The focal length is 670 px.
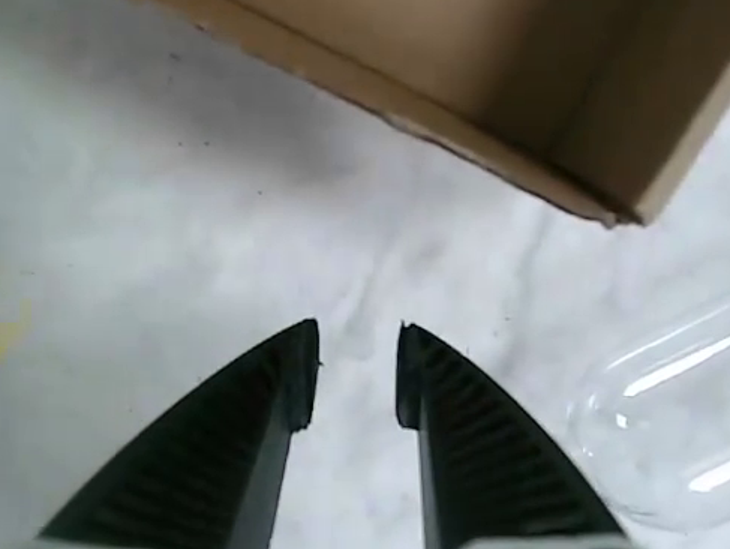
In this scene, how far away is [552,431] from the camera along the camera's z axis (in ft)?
0.571

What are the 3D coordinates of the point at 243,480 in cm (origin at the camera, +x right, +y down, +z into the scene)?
(-1.6, 2.8, 9.1)

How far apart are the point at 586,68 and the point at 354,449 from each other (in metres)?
0.109

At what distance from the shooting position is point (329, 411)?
177 mm

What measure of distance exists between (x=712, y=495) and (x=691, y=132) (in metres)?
0.122

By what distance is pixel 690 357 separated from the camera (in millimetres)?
166

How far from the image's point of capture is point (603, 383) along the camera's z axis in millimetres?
169

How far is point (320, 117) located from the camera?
0.155 meters

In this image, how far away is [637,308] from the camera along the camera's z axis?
164 mm

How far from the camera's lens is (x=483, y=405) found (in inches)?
4.39

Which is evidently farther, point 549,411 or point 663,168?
point 549,411

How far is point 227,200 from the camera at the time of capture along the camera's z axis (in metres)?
0.162

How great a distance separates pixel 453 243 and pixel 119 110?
0.084 m

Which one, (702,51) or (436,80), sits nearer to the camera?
(702,51)

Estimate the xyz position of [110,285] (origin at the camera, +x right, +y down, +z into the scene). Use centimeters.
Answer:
(-6.4, 0.3, 17.0)

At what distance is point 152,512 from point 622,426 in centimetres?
12.8

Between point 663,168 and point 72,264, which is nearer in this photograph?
point 663,168

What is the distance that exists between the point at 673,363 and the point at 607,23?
82mm

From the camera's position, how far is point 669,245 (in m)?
0.159

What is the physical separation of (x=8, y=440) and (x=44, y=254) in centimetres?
5.5

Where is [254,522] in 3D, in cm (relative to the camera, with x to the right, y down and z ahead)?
(-1.6, 3.5, 9.5)
